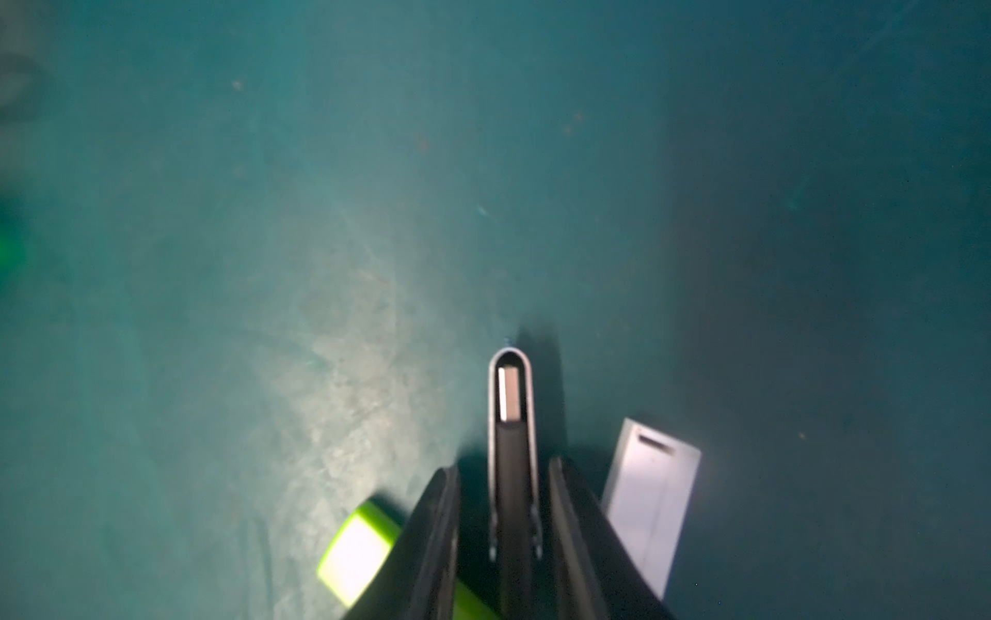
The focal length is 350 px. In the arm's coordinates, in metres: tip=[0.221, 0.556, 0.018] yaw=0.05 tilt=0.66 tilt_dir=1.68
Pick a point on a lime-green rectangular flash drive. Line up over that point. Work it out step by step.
Lime-green rectangular flash drive: at (356, 555)
Going straight down, the gripper lands at: (495, 496)
Error right in the image ≈ -0.036 m
Error up in the image ≈ -0.012 m
Image right, in the arm's axes = (cos(yaw), sin(yaw)) = (cos(0.05), sin(0.05)) = (0.999, 0.050)
Image up, in the arm's axes = (-sin(yaw), cos(yaw)) = (-0.050, 0.999)
Move = error right * image right + error up * image up = -0.036 * (0.999, 0.050) + (-0.012) * (-0.050, 0.999) = (-0.035, -0.014) m
New position = tip + move = (0.221, 0.556) + (-0.035, -0.014) = (0.186, 0.542) m
Distance to move = sqrt((-0.035)^2 + (-0.014)^2) = 0.038 m
Lined up before the move (within 0.02 m)? 0.038 >= 0.02, so no
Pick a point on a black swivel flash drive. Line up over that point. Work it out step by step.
Black swivel flash drive: at (510, 456)
Going straight down, the gripper lands at: (495, 496)
Error right in the image ≈ 0.004 m
Error up in the image ≈ 0.011 m
Image right, in the arm's axes = (cos(yaw), sin(yaw)) = (cos(0.05), sin(0.05)) = (0.999, 0.050)
Image up, in the arm's axes = (-sin(yaw), cos(yaw)) = (-0.050, 0.999)
Move = error right * image right + error up * image up = 0.004 * (0.999, 0.050) + 0.011 * (-0.050, 0.999) = (0.003, 0.011) m
New position = tip + move = (0.221, 0.556) + (0.003, 0.011) = (0.224, 0.567) m
Distance to move = sqrt(0.003^2 + 0.011^2) = 0.011 m
Lined up before the move (within 0.02 m)? 0.011 < 0.02, so yes
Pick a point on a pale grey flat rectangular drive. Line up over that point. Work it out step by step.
Pale grey flat rectangular drive: at (652, 498)
Going straight down, the gripper lands at: (495, 496)
Error right in the image ≈ 0.042 m
Error up in the image ≈ 0.000 m
Image right, in the arm's axes = (cos(yaw), sin(yaw)) = (cos(0.05), sin(0.05)) = (0.999, 0.050)
Image up, in the arm's axes = (-sin(yaw), cos(yaw)) = (-0.050, 0.999)
Move = error right * image right + error up * image up = 0.042 * (0.999, 0.050) + 0.000 * (-0.050, 0.999) = (0.042, 0.002) m
New position = tip + move = (0.221, 0.556) + (0.042, 0.002) = (0.263, 0.558) m
Distance to move = sqrt(0.042^2 + 0.002^2) = 0.042 m
Lined up before the move (within 0.02 m)? 0.042 >= 0.02, so no
